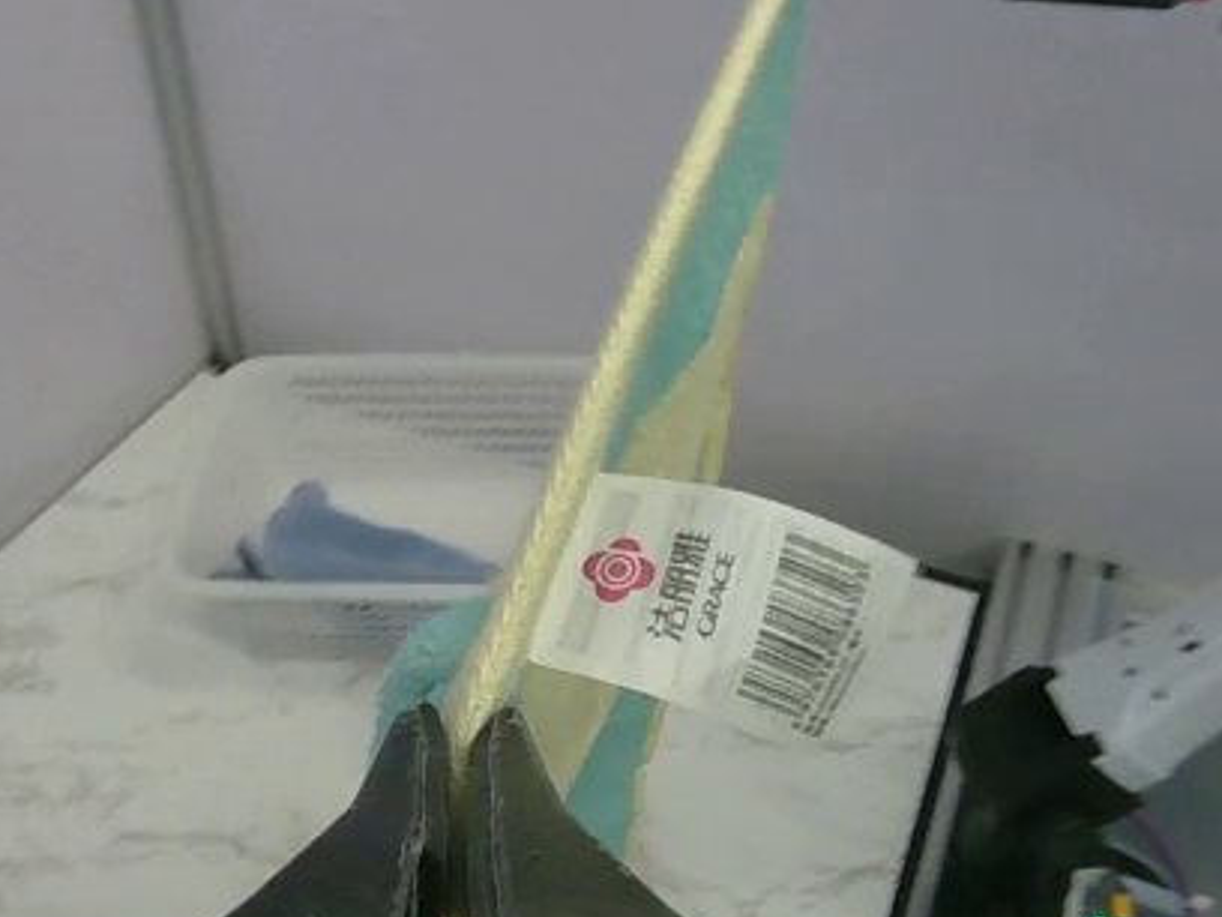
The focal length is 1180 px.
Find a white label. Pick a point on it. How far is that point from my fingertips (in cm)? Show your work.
Where the fingertips would meet: at (459, 724), depth ≈ 14.9 cm
White label: at (726, 603), depth ≈ 14.2 cm
Ahead = object depth − fingertip depth = 14.2 − 14.9 = -0.7 cm
Right of the fingertips ≈ 3.2 cm
Down from the fingertips ≈ -1.5 cm
Distance = √(ahead² + right² + down²) = √((-0.7)² + 3.2² + (-1.5)²) = 3.6 cm
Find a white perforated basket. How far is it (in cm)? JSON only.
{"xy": [426, 445], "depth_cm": 97.3}
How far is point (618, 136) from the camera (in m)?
0.83
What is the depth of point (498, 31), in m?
0.82
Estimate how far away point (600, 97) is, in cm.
81.7
